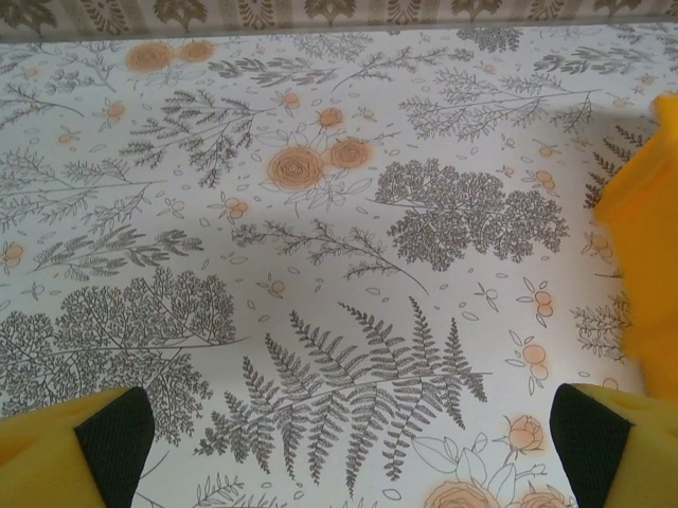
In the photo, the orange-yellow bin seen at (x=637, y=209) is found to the right of the gripper.
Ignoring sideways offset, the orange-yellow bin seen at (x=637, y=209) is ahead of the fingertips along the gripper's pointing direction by 159 millimetres.
